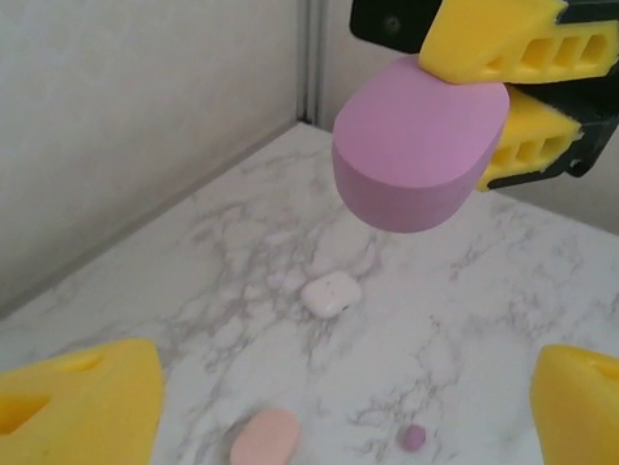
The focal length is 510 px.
Hey, which is nearer the camera, the spot at pixel (230, 196) or the spot at pixel (327, 33)?
Answer: the spot at pixel (230, 196)
Please give distance of the spot at pixel (324, 178) from the spot at pixel (230, 196).
Answer: 0.13 meters
Okay, how far behind the spot at pixel (592, 5) does the spot at pixel (324, 178) sit?
Answer: 0.58 meters
Range to the spot at pixel (541, 63)?
Answer: 0.14 meters
What's the depth to the spot at pixel (613, 418)?
Answer: 0.06 meters
What's the 3D distance the spot at pixel (613, 418) to the spot at pixel (592, 5)?
Answer: 0.12 meters
Is it more than 1 meter from the camera to the spot at pixel (366, 382)? Answer yes or no.
Answer: no
